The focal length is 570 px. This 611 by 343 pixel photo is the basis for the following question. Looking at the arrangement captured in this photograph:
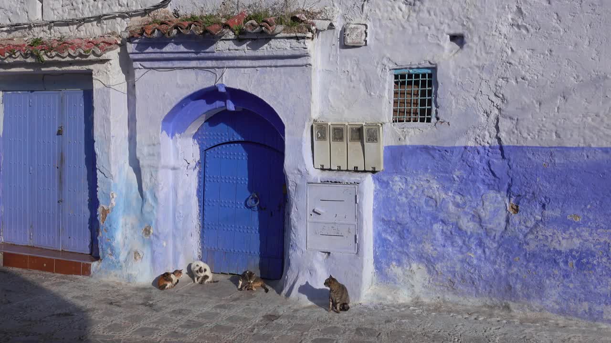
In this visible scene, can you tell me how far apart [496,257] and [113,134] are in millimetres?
5038

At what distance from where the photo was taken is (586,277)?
19.3 feet

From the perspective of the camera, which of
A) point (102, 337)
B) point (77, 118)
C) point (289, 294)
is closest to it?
point (102, 337)

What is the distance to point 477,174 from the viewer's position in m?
6.28

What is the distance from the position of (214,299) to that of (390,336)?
2265 mm

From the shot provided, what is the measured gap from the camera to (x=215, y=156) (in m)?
7.70

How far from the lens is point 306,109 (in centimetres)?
668

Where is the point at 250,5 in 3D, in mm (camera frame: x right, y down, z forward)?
(-685, -2073, 7086)

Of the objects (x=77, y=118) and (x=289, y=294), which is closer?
(x=289, y=294)

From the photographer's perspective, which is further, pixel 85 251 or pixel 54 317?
pixel 85 251

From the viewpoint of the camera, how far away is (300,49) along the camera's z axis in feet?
21.5

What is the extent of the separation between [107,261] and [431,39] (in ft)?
16.6

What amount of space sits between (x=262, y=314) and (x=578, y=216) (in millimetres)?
3521

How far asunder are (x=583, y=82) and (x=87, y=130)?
248 inches

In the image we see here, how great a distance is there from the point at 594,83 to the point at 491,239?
6.32 feet

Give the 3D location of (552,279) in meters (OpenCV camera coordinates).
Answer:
(2.60, 1.14, 6.01)

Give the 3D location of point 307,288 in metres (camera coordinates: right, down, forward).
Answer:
(0.03, 1.37, 6.67)

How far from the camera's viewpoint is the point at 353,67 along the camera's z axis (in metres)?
6.69

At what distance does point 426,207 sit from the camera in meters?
6.48

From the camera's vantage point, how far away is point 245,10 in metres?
7.09

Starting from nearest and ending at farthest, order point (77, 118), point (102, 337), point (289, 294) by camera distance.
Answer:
point (102, 337), point (289, 294), point (77, 118)

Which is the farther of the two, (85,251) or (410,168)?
(85,251)

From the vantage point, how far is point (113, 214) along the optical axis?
7609mm
